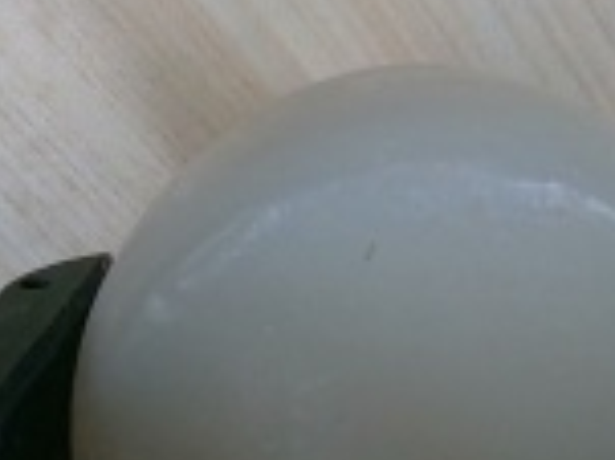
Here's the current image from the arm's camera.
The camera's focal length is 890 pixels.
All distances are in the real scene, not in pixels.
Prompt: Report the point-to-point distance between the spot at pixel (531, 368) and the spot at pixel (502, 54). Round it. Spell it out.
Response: eight centimetres

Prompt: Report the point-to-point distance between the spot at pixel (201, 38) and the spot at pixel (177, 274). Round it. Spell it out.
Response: eight centimetres

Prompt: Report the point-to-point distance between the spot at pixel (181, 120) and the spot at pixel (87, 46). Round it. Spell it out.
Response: two centimetres

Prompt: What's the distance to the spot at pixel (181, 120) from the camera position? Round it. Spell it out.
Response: fourteen centimetres

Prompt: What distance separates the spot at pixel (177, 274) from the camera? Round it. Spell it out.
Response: seven centimetres

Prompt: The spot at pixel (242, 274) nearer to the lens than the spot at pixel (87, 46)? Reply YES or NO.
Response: YES

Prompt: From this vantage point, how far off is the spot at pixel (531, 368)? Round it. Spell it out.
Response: seven centimetres

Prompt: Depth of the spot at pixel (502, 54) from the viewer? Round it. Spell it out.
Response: fourteen centimetres

